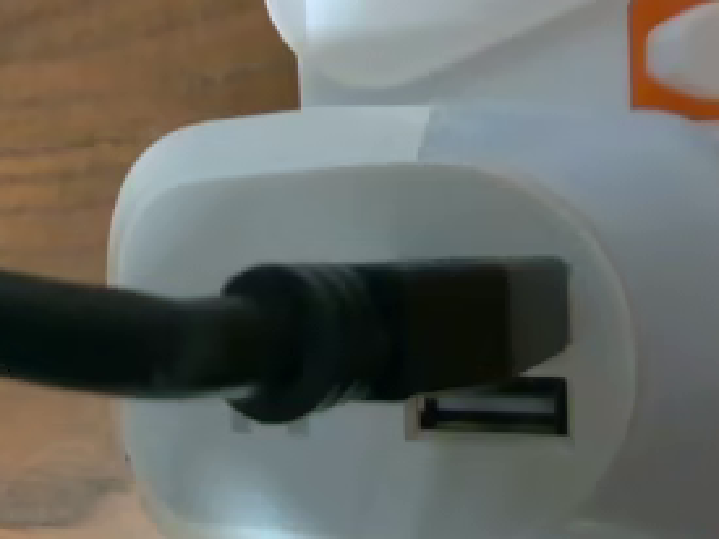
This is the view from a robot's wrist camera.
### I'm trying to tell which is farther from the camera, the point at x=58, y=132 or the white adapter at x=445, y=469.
The point at x=58, y=132.

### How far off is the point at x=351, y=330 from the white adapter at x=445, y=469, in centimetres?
Around 3.7 cm.

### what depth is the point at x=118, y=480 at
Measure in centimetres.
Around 15.9 cm.

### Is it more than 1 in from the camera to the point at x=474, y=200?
Yes.

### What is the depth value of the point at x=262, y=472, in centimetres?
Around 8.5 cm.

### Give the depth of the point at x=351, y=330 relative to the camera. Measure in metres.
Around 0.046 m.

